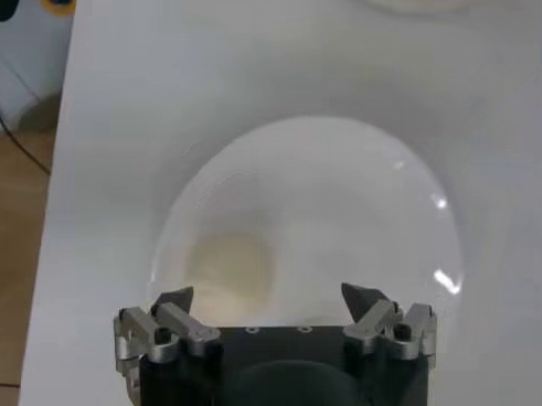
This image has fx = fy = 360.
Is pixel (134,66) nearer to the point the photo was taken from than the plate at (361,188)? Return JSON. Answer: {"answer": true}
